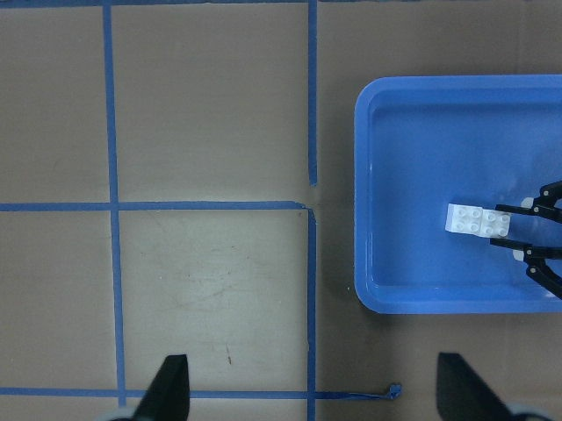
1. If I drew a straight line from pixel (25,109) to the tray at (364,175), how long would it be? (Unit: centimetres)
41.3 cm
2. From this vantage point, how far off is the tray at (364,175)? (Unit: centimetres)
45.5 cm
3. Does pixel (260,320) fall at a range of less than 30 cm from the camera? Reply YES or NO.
NO
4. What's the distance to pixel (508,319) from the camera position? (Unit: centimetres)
49.6 cm
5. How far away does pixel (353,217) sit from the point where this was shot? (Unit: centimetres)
49.1 cm
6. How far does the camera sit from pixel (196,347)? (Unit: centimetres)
51.1 cm
